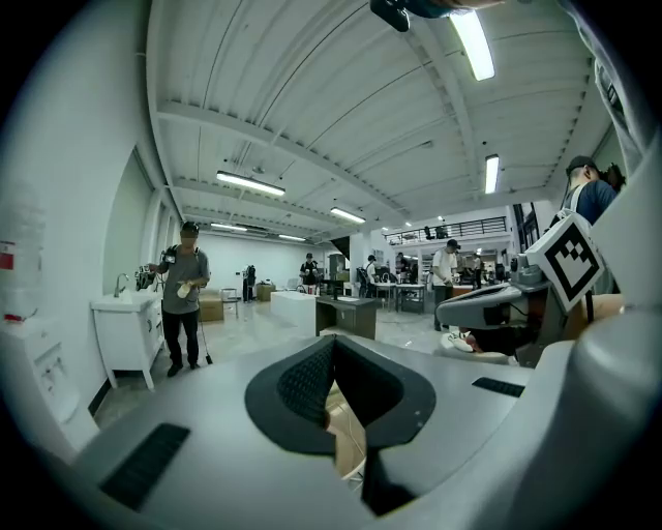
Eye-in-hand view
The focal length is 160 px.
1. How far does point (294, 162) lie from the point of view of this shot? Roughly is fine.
Around 2.3 metres
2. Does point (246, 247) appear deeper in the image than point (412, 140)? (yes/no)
Yes
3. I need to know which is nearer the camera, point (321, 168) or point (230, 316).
Point (321, 168)
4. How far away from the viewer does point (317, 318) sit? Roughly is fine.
Around 2.4 metres
